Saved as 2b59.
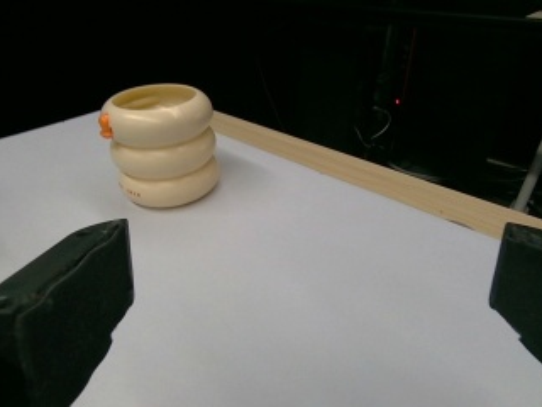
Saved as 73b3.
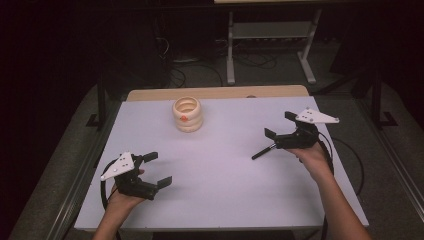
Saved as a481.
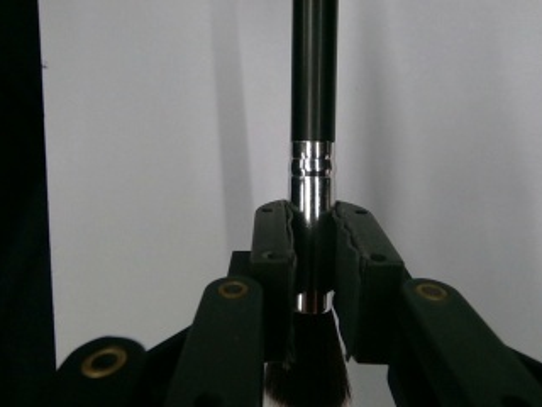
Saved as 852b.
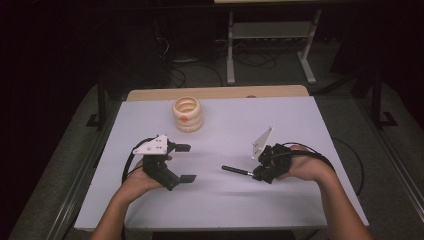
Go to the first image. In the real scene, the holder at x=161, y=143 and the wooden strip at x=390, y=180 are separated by 0.27 m, point to point.
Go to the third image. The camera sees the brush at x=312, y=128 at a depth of 0.09 m.
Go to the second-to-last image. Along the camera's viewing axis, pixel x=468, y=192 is 0.17 m out.
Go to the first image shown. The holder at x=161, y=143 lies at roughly 0.32 m from the camera.
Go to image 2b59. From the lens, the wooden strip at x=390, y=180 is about 0.44 m away.
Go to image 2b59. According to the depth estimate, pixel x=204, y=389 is 0.21 m from the camera.
